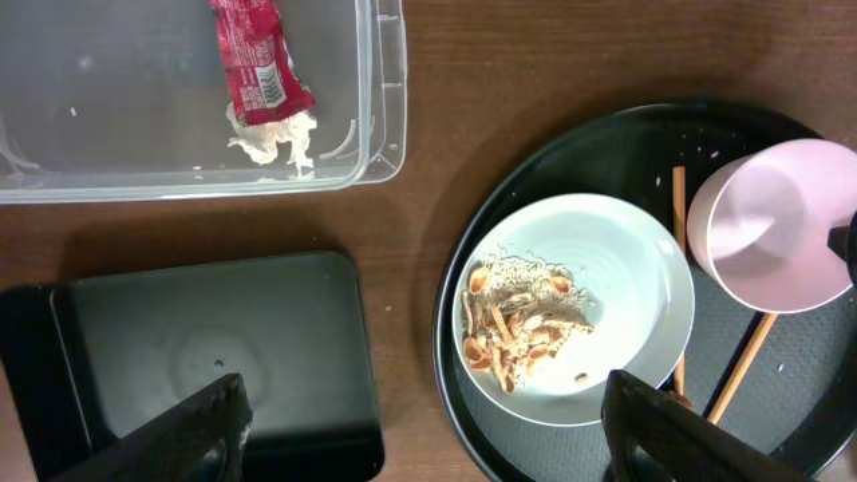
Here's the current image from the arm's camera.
After a pan to centre the bowl located at 769,206 that goes twice as far as needed, on which side of centre does the bowl located at 769,206 end up, left or right? Left.
If a printed copy of the photo were rotated by 180 degrees once, where would the bowl located at 769,206 be, right or left? Left.
To back off from the red wrapper, should the gripper head right or left in the camera's view? Right.
